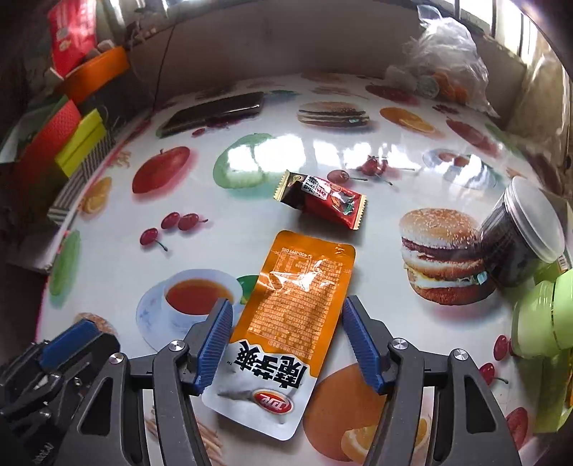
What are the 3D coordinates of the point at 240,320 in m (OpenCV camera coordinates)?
(-0.025, 0.043, 0.117)

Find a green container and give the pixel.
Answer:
[541, 322]

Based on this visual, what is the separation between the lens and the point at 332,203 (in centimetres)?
14.7

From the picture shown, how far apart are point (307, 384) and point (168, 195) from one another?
0.199m

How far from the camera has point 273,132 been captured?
226mm

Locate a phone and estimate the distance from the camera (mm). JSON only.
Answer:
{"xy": [211, 113], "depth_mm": 266}

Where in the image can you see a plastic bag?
[443, 57]

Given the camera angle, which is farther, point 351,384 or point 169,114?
point 169,114

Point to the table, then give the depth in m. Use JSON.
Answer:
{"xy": [322, 165], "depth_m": 0.187}

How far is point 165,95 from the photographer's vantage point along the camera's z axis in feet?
1.258

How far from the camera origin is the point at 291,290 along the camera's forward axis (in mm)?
123

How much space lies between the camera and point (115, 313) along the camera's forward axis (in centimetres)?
13.2

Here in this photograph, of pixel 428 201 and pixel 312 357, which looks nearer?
pixel 312 357

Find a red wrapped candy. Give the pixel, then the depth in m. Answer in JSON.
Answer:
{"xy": [322, 200], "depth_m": 0.146}

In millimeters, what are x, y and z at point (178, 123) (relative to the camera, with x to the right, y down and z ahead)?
(-163, -184, 272)

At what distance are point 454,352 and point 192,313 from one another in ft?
0.478

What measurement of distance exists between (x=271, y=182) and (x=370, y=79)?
36.0 centimetres

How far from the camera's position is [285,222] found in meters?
0.158

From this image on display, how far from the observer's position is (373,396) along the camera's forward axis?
3.61 inches

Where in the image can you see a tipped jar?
(516, 236)

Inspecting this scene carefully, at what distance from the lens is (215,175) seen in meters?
0.196

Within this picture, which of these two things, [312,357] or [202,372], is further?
[312,357]

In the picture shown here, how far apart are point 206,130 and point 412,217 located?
264 millimetres
